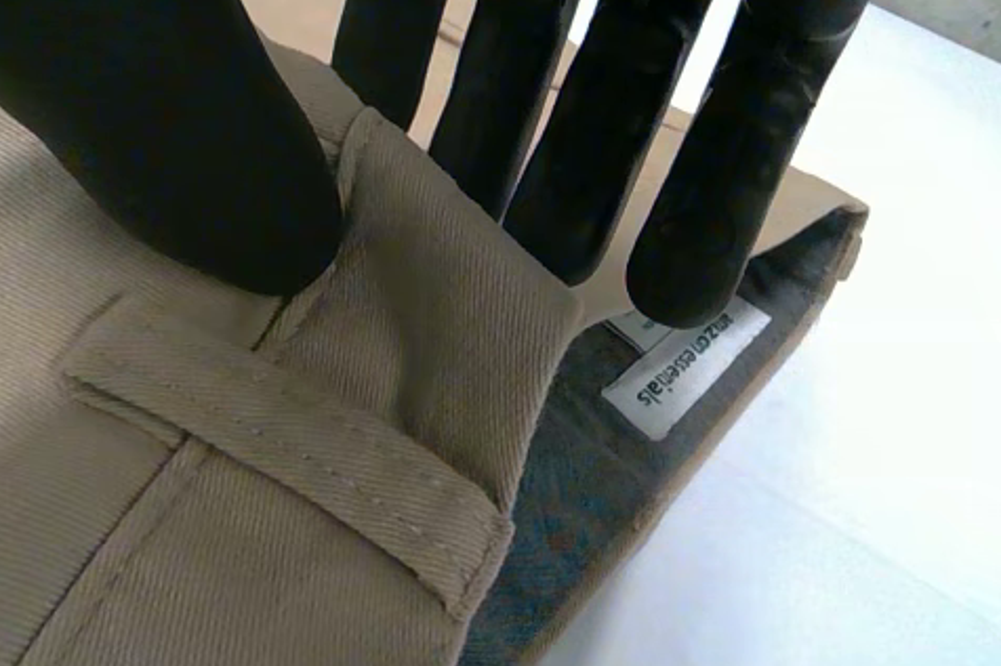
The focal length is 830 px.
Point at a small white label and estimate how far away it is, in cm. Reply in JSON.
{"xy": [669, 381], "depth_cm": 20.4}
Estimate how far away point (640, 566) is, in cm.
16.6
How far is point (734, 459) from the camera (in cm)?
19.6
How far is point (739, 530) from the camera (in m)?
0.18
